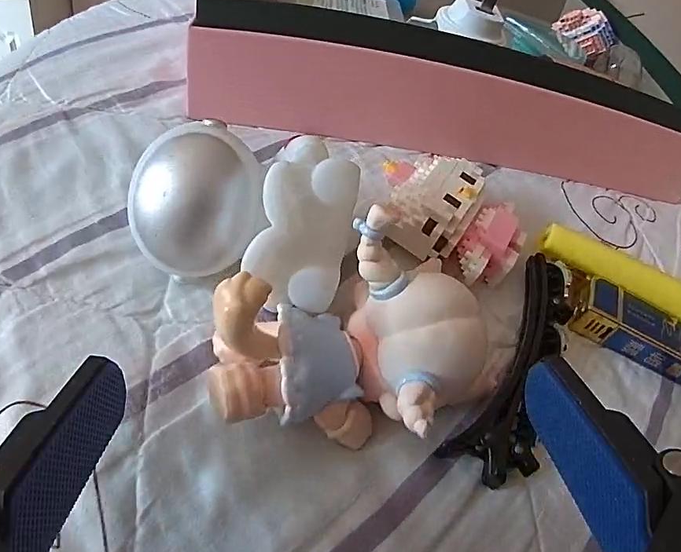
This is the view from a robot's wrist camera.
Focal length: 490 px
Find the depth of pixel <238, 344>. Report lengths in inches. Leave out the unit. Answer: 4.2
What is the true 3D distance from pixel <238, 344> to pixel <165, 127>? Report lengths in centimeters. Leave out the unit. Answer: 12.5
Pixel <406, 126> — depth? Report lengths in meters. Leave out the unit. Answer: 0.205
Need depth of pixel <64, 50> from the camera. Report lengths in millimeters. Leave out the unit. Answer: 209
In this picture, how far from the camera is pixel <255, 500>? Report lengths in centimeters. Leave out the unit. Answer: 11.4
